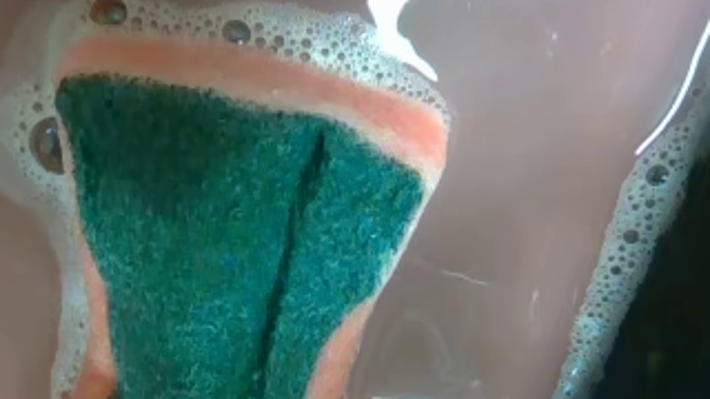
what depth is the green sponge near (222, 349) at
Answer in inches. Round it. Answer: ~4 in
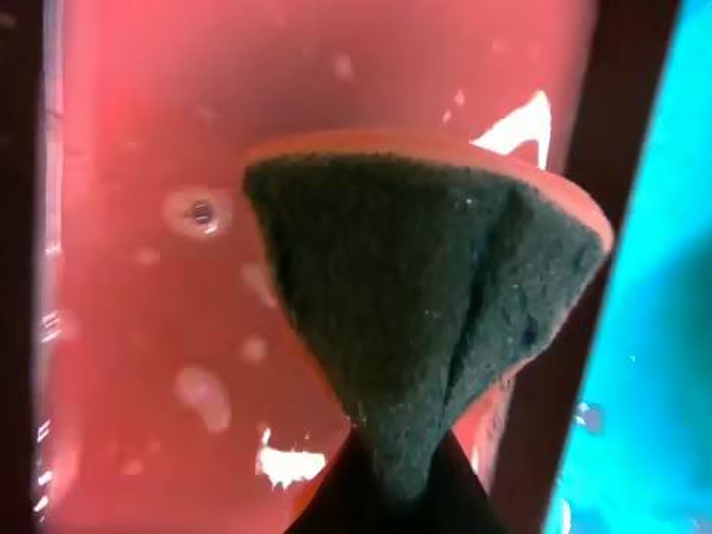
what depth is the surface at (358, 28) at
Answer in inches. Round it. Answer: ~6 in
